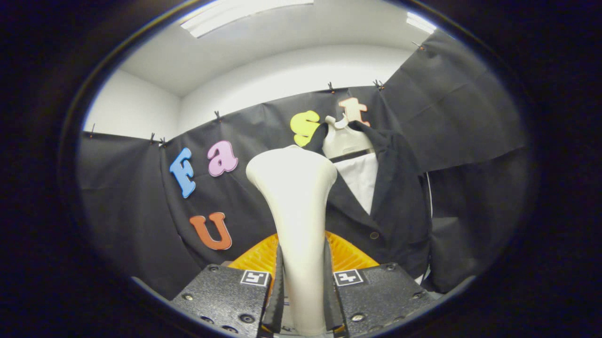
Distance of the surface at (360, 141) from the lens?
37.2 centimeters
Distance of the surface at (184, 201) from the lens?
72.4 centimeters
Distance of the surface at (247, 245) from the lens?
72.2 centimeters
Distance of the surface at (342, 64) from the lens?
88.8 centimeters
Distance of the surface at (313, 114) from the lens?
83.7 centimeters
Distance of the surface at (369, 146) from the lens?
36.3 centimeters
